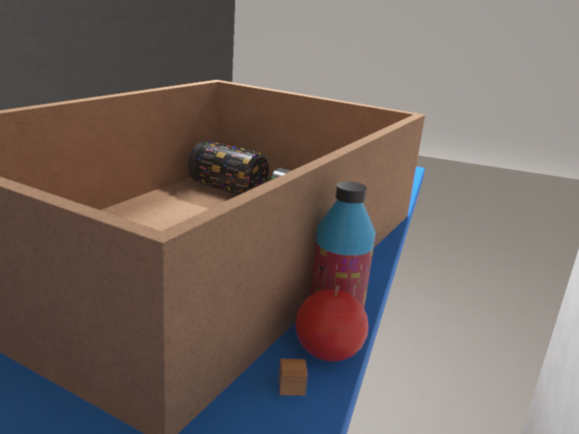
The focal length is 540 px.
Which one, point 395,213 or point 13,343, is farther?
point 395,213

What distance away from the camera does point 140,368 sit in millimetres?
394

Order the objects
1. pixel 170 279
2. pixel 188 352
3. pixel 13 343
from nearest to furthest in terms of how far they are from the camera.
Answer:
pixel 170 279 < pixel 188 352 < pixel 13 343

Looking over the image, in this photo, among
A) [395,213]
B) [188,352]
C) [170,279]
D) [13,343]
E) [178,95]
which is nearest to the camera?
[170,279]

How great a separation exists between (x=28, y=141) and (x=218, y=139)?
407 millimetres

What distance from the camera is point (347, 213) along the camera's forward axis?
1.729 ft

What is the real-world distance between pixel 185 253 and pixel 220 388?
0.156 metres

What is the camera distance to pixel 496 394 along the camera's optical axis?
1942 millimetres

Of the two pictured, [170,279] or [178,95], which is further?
[178,95]

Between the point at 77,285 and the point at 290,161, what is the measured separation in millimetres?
605

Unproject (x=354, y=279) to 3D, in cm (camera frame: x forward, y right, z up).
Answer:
(54.1, 6.6, -6.3)

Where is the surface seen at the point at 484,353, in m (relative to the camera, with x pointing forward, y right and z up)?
(2.173, 0.786, -0.551)

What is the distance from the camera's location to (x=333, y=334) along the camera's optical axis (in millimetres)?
485

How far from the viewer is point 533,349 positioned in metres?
2.230

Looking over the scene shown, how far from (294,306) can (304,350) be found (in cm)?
5.0

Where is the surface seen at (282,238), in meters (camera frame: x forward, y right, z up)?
(0.496, -0.007, -0.020)

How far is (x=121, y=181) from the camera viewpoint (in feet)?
2.740

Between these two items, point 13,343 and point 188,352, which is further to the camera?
point 13,343

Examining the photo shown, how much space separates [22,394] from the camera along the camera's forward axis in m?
0.443

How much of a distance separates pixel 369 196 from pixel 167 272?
0.389 metres

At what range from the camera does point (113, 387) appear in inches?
16.46

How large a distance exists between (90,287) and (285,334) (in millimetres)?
225

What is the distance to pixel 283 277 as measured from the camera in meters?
0.520
